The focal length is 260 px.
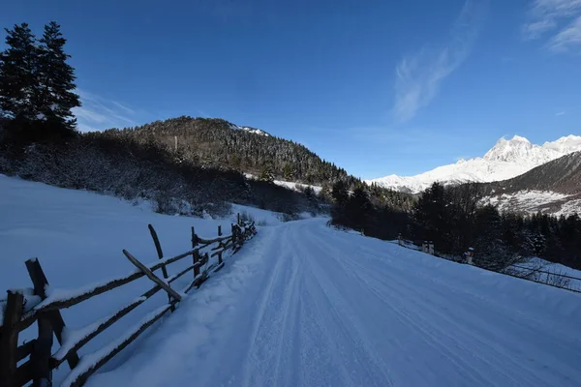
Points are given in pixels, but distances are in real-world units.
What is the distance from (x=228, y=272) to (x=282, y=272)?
1919 millimetres

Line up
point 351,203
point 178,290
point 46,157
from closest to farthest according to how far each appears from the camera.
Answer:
point 178,290 → point 46,157 → point 351,203

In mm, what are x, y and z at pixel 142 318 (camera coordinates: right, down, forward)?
(-2466, 2094, 4344)

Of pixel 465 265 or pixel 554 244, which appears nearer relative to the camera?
pixel 465 265

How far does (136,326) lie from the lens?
13.5 feet

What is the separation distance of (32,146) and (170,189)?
29.6 ft

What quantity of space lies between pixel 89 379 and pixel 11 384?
3.18 feet

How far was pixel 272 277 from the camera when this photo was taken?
331 inches

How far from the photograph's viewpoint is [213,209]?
96.1ft

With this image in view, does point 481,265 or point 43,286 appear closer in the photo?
point 43,286

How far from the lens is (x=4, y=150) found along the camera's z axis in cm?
1739

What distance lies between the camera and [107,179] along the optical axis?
62.2 ft

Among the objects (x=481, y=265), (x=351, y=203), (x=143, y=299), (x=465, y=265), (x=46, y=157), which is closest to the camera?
(x=143, y=299)

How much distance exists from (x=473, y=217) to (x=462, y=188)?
345cm

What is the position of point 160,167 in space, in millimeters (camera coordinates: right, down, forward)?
(-13605, -2681, 27172)

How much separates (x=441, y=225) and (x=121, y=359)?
29.6m

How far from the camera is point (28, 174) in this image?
53.4ft

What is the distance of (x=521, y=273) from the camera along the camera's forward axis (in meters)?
16.9

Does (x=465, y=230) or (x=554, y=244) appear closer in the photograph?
(x=465, y=230)

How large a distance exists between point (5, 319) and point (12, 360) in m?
0.40

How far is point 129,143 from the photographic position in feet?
99.6

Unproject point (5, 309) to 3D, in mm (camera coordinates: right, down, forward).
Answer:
(-2518, 1022, 2297)

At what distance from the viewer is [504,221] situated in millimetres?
40906
